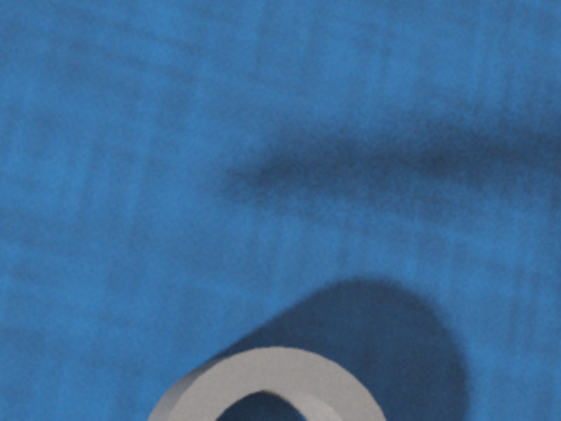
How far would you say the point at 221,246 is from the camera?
18.9cm

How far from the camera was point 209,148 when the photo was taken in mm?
193

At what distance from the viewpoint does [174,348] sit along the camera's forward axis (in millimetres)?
181

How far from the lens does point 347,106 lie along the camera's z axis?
0.677 feet

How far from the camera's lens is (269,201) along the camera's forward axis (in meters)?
0.195

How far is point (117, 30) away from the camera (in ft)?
0.632
